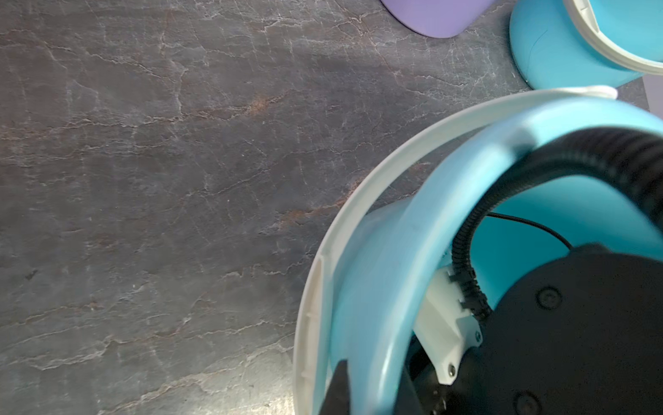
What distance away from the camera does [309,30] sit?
298 millimetres

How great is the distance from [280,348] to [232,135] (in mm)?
174

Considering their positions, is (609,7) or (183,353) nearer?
(183,353)

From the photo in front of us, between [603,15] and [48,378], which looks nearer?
[48,378]

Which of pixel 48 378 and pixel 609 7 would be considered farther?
pixel 609 7

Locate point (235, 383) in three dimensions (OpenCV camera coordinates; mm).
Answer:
(-73, 127, 227)

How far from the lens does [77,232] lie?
22.0 centimetres

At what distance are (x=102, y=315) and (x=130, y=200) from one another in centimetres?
7.8

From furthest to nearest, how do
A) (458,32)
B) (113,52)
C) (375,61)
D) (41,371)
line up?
(458,32) → (375,61) → (113,52) → (41,371)

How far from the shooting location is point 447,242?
0.067 metres

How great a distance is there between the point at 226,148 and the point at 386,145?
0.507 ft

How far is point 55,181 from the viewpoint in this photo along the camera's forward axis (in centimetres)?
22.2

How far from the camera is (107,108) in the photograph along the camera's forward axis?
0.784 feet

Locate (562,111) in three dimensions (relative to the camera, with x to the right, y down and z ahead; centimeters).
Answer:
(6.8, -2.7, 7.8)

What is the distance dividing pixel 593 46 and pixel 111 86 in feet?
1.477

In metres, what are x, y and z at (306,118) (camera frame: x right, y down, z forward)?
(-0.022, -0.080, 0.281)

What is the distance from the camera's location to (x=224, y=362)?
22.7cm

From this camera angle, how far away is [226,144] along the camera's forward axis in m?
0.257

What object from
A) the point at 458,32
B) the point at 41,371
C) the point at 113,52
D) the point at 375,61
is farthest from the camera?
the point at 458,32

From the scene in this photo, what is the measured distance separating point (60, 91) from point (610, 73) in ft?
1.712

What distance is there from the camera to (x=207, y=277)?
0.772 feet

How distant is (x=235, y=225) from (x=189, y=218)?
0.110 ft

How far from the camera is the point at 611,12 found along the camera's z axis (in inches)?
10.18
